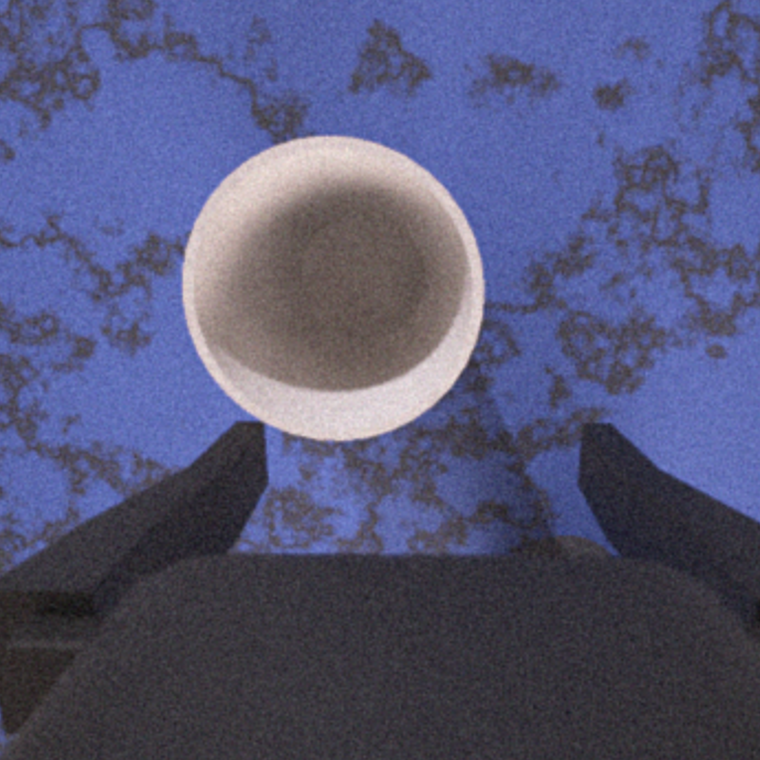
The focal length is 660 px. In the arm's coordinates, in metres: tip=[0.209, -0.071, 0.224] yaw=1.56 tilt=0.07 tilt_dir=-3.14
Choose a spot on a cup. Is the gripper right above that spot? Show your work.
Cup: at (333, 287)
Where the gripper would land: (423, 355)
Offset right in the image ~ -0.038 m
Offset up in the image ~ 0.030 m
Image right, in the arm's axes = (cos(yaw), sin(yaw)) = (cos(1.56), sin(1.56)) = (0.011, 1.000)
Image up, in the arm's axes = (-sin(yaw), cos(yaw)) = (-1.000, 0.011)
Move = offset right * image right + offset up * image up = -0.038 * (0.011, 1.000) + 0.030 * (-1.000, 0.011) = (-0.030, -0.038) m
New position = tip + move = (0.209, -0.071) + (-0.030, -0.038) = (0.179, -0.109) m
Distance to move = sqrt((-0.030)**2 + (-0.038)**2) = 0.048 m
Lined up (within 0.02 m)? 0.048 >= 0.02, so no
